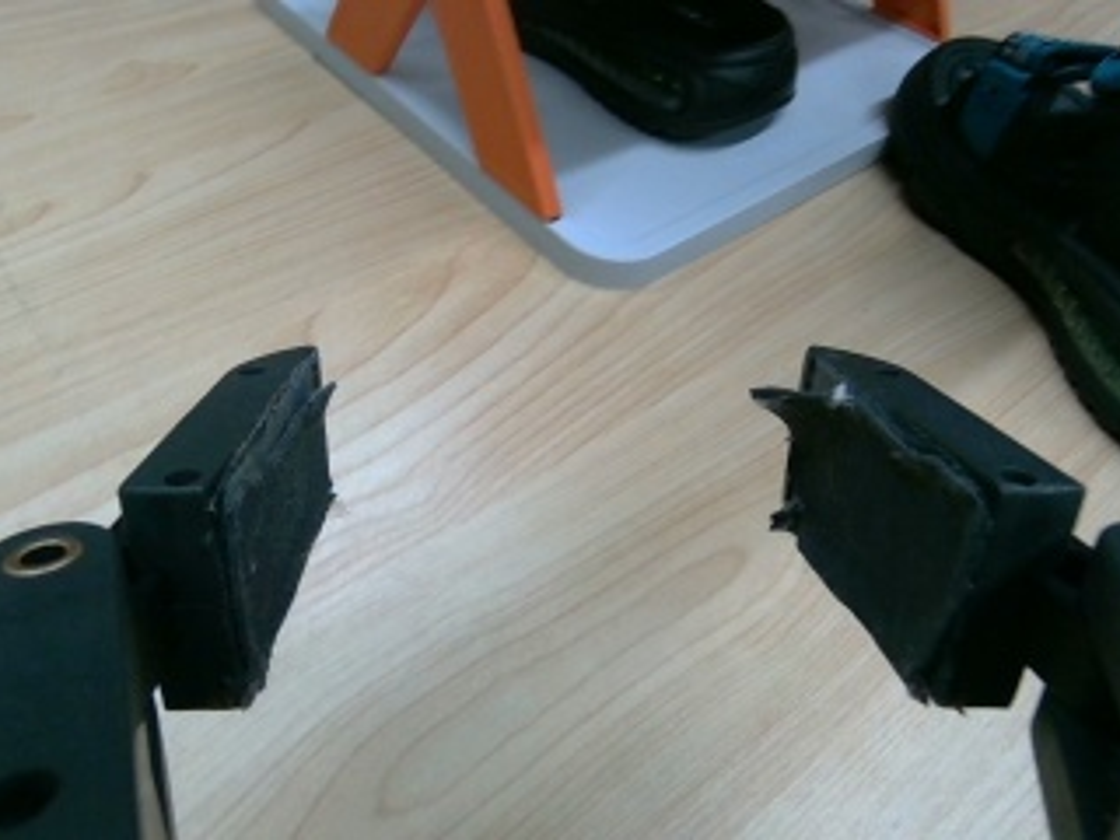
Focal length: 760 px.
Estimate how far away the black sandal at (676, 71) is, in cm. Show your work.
Real size: about 8.8 cm
Edges: (565, 71), (792, 71)
Size in pixels = 792 - 565 = 227 px
Depth = focal length * real size / size in pixels = 760 * 8.8 / 227 = 29.5 cm
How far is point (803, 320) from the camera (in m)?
0.248
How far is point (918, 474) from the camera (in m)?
0.079
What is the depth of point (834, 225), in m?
0.281
